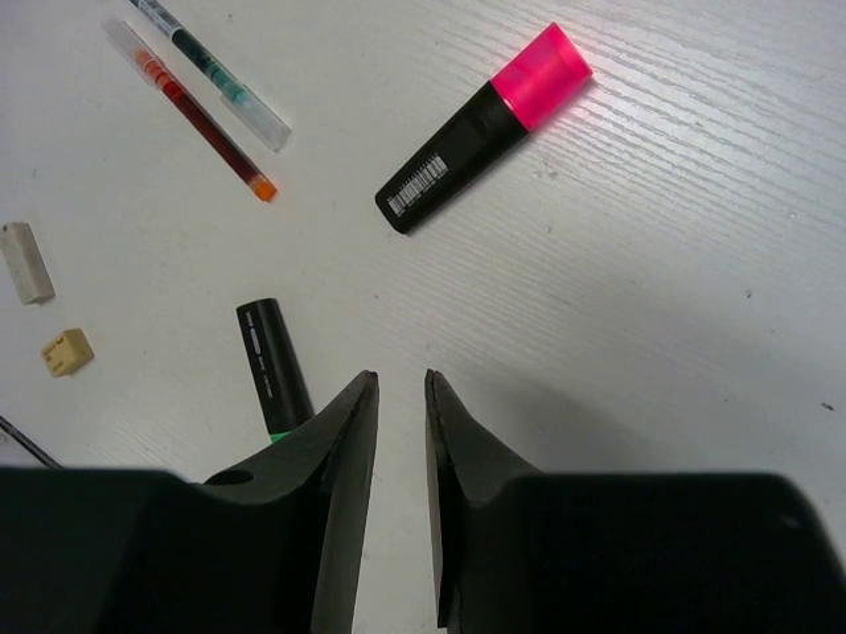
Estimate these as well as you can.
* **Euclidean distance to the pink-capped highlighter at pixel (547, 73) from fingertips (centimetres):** 14
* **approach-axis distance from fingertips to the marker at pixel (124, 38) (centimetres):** 23
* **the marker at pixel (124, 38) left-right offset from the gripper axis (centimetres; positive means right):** -17
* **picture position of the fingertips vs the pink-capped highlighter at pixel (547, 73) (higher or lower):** lower
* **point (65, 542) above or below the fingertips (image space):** below
